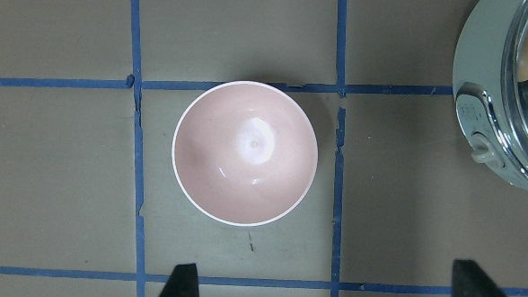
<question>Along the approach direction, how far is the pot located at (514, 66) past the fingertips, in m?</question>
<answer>0.194</answer>
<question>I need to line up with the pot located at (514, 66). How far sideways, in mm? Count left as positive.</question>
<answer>-174</answer>
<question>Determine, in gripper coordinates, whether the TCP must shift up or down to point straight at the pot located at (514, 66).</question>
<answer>up</answer>
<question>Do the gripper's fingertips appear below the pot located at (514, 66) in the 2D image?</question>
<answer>yes</answer>
